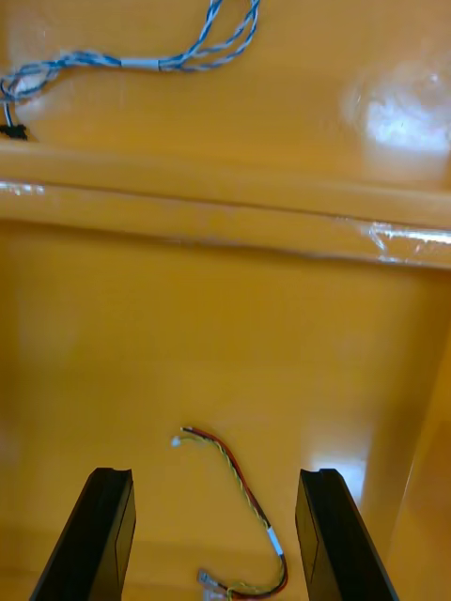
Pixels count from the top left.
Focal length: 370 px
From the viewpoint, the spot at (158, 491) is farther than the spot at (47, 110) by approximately 0.061m.
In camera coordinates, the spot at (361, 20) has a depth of 0.187m.
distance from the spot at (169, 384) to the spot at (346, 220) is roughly 0.151m
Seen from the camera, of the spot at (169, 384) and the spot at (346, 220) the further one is the spot at (169, 384).
